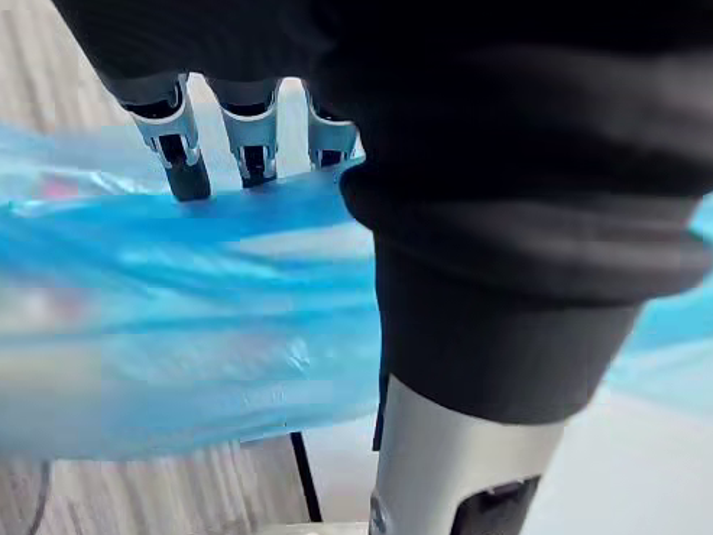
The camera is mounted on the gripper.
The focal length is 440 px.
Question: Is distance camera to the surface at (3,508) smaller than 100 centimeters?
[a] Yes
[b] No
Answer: [a]

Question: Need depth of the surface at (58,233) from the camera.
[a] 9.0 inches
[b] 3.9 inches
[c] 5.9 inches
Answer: [c]

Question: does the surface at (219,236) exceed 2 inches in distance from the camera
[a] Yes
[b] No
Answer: [a]

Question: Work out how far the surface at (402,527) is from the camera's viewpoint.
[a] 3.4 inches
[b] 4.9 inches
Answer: [a]

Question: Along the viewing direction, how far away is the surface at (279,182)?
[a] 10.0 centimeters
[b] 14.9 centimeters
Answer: [b]

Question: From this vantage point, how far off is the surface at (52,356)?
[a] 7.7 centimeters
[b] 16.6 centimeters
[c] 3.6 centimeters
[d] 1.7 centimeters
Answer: [b]

